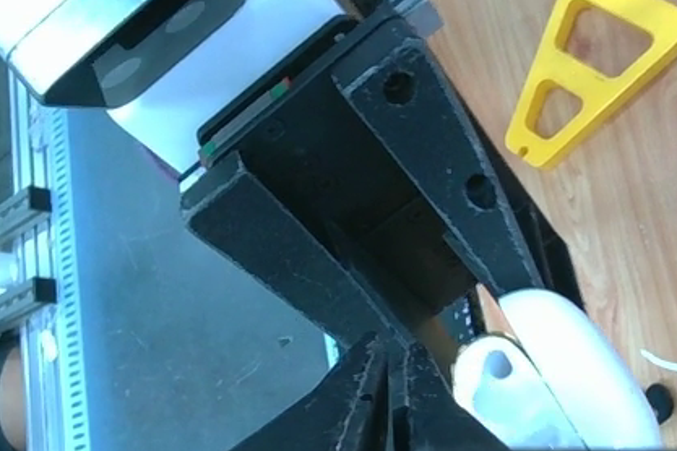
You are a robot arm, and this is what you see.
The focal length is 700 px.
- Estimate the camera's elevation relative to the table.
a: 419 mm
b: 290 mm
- a
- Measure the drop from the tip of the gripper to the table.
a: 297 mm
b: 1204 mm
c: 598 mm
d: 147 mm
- a
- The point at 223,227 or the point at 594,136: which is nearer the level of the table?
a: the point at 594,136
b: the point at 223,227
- a
